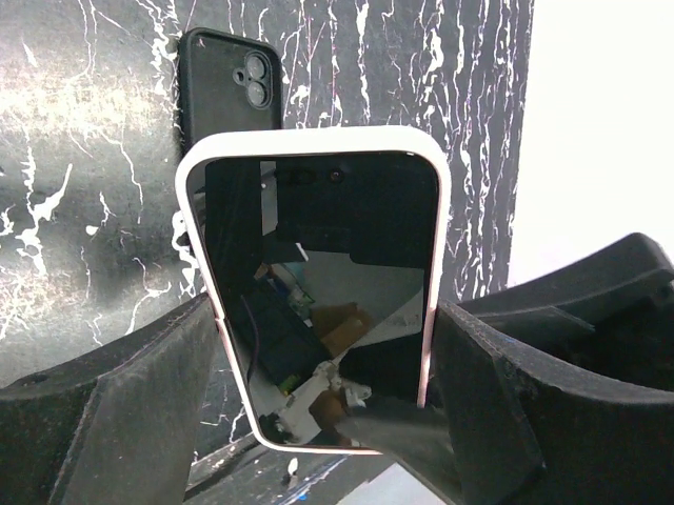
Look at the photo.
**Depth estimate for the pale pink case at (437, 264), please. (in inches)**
approx. 5 in

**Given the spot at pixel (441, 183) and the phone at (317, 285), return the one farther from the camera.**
the phone at (317, 285)

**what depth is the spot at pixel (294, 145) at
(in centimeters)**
approx. 11 cm

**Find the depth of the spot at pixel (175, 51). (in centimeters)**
approx. 26 cm

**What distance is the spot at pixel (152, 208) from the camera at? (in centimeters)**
approx. 27 cm

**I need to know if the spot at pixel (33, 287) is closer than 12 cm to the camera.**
no

